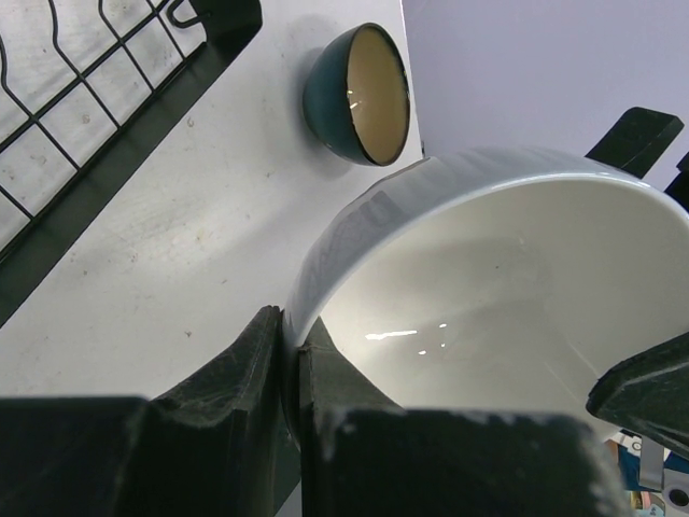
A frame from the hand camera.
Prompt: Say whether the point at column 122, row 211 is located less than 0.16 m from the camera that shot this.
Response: no

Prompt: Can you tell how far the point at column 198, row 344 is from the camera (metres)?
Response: roughly 0.337 m

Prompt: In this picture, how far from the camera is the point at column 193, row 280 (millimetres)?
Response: roughly 331 mm

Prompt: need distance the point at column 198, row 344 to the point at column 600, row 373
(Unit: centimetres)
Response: roughly 26.1 cm

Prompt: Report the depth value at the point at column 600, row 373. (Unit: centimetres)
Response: roughly 16.5 cm

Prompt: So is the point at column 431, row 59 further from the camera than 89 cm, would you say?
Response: no

